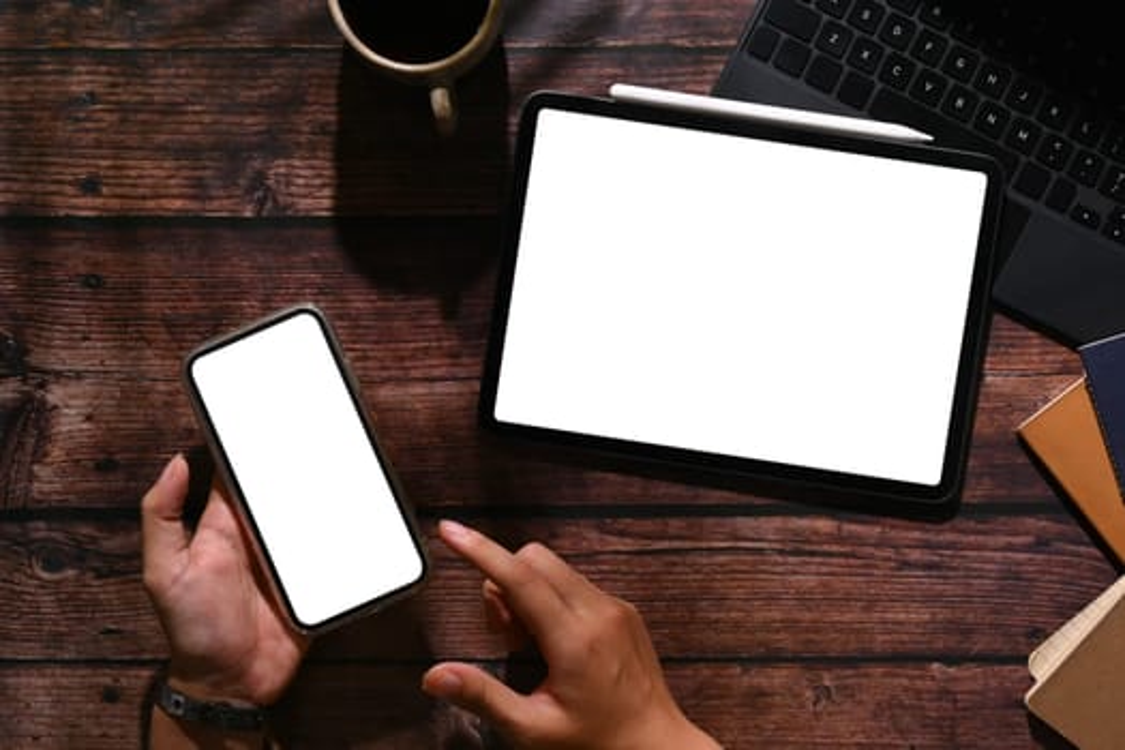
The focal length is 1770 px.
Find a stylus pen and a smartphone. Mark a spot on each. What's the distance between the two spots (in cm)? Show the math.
Stylus pen: pixel (763, 114), depth ≈ 87.4 cm
Smartphone: pixel (305, 468), depth ≈ 88.0 cm
Gap in the image plane ≈ 28.7 cm
Depth gap = 88.0 − 87.4 = 0.6 cm
Straight-line distance = √(gap in the image plane² + depth gap²) = √(28.7² + 0.6²) = 28.7 cm
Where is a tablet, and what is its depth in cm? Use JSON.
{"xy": [742, 298], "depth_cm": 89.0}
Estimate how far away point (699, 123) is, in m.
0.881
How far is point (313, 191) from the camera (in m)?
0.917
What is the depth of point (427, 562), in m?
0.884
